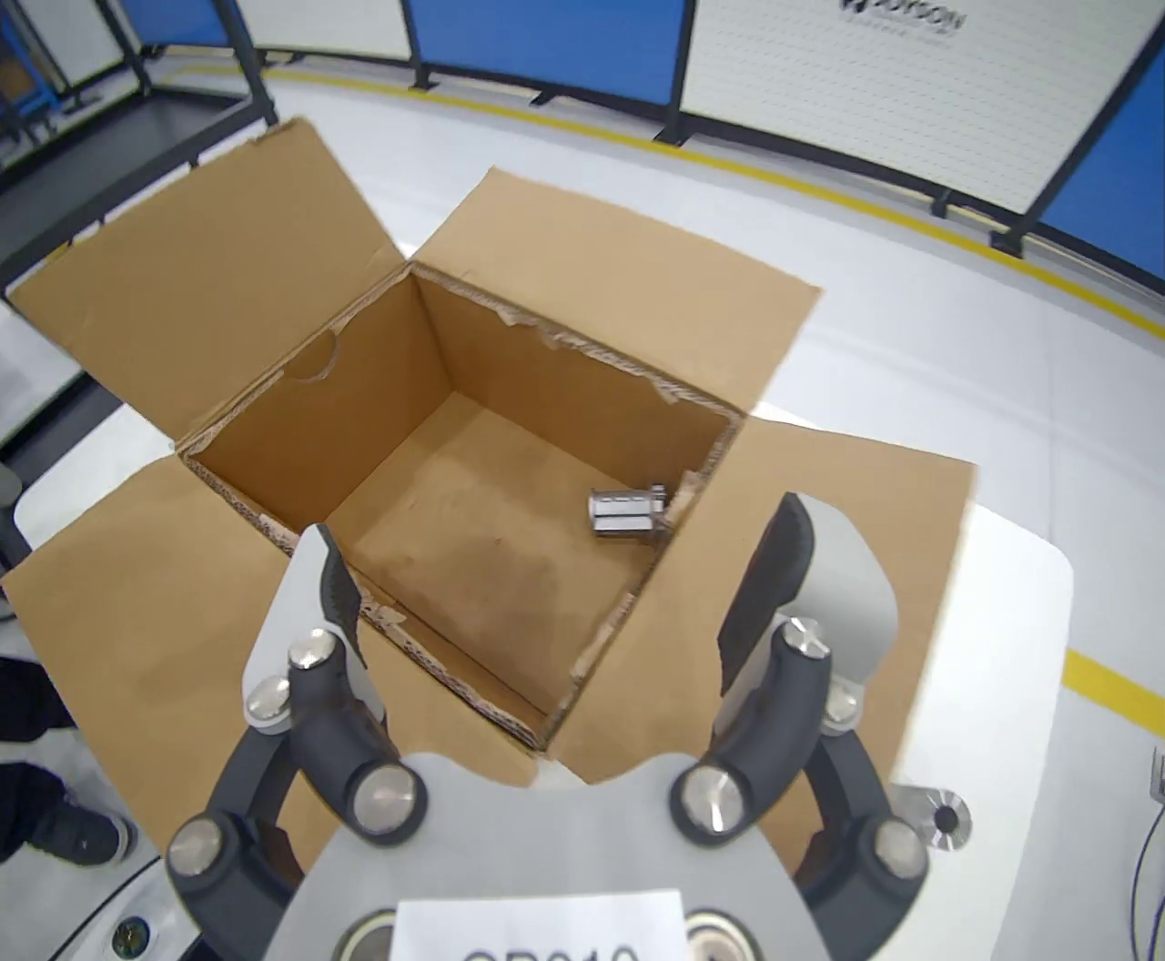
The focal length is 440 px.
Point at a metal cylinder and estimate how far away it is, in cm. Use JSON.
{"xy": [616, 511], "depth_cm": 37.4}
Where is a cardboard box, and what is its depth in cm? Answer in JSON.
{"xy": [442, 405], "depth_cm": 48.7}
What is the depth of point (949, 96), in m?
1.374
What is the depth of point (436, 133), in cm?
211.6
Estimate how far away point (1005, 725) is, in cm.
32.7
